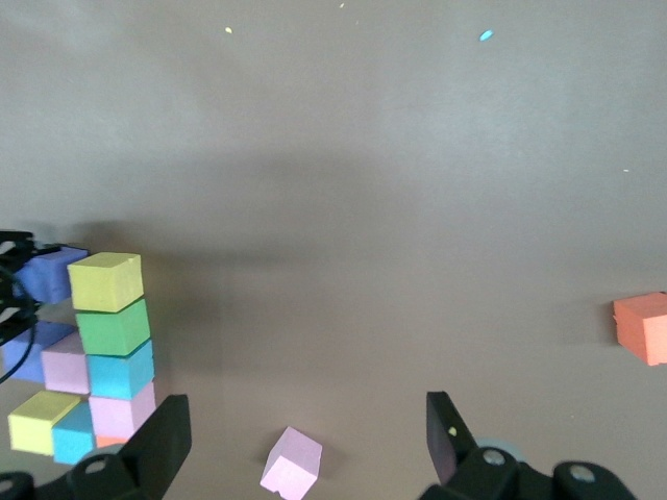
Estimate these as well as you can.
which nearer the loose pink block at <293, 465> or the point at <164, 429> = The point at <164, 429>
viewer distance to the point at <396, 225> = 50 centimeters
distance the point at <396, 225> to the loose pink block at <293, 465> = 34 centimeters
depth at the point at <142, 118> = 50 centimeters
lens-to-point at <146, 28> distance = 47 centimeters
